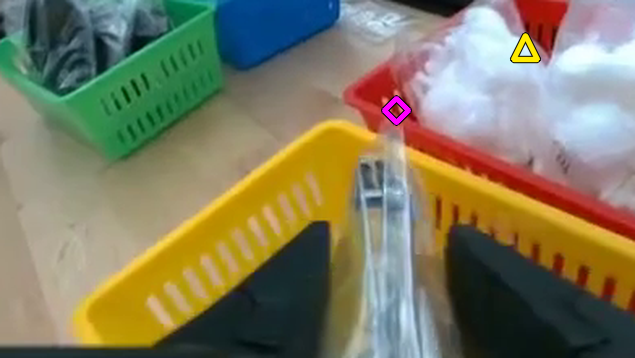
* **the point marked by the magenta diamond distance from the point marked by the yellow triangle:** 60 mm
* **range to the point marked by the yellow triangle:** 201 mm
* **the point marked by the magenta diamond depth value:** 232 mm
